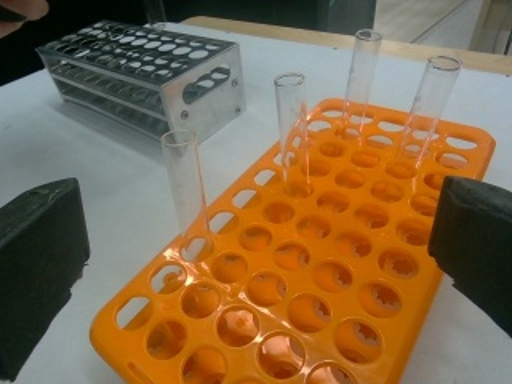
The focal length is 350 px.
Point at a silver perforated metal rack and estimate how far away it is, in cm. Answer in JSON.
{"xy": [159, 79], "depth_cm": 30.1}
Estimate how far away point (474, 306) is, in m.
0.20
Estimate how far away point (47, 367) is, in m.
0.20
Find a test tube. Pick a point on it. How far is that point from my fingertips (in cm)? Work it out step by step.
Where the fingertips would meet: at (260, 212), depth ≈ 11.2 cm
Test tube: at (178, 140), depth ≈ 15.1 cm
Ahead = object depth - fingertip depth = 15.1 - 11.2 = 3.9 cm
Right of the fingertips ≈ -3.2 cm
Down from the fingertips ≈ -2.9 cm
Distance = √(ahead² + right² + down²) = √(3.9² + (-3.2)² + (-2.9)²) = 5.8 cm
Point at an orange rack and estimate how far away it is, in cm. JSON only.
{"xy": [296, 308], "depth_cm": 15.8}
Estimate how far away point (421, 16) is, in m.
2.38
